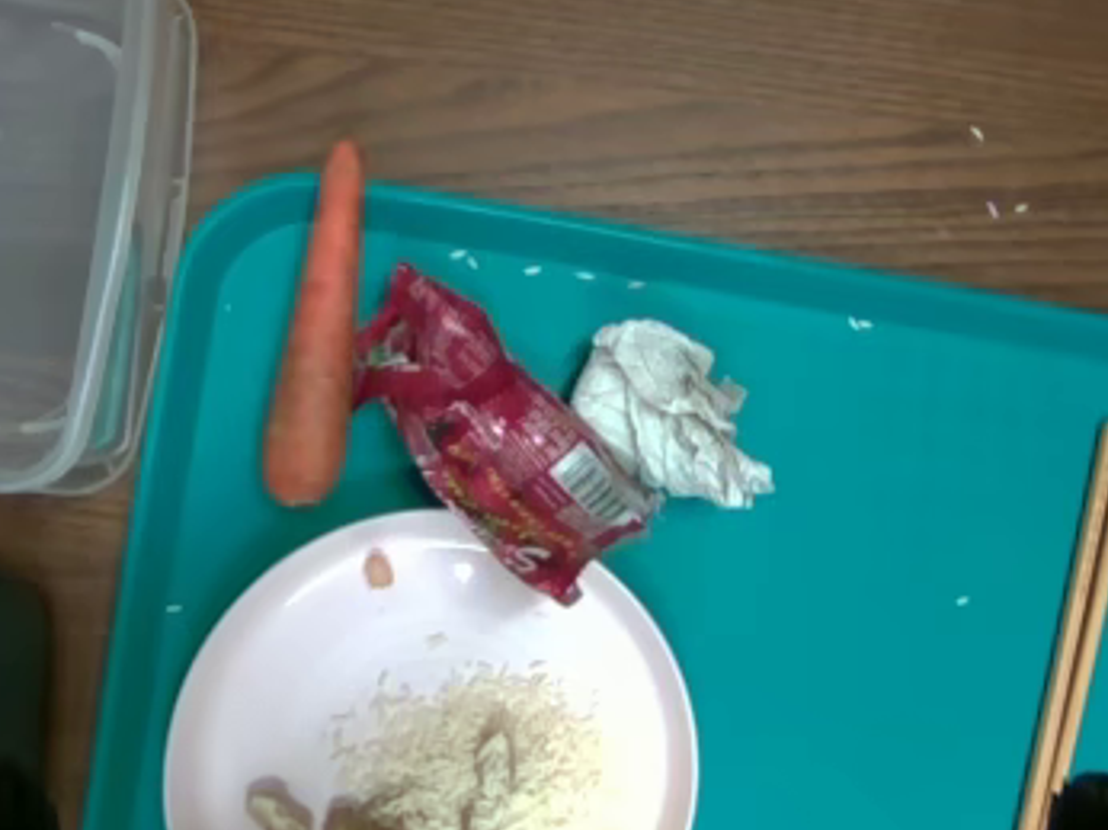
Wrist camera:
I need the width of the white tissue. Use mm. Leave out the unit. 43
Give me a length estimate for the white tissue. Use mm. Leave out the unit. 78
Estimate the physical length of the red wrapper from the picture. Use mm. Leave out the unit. 115
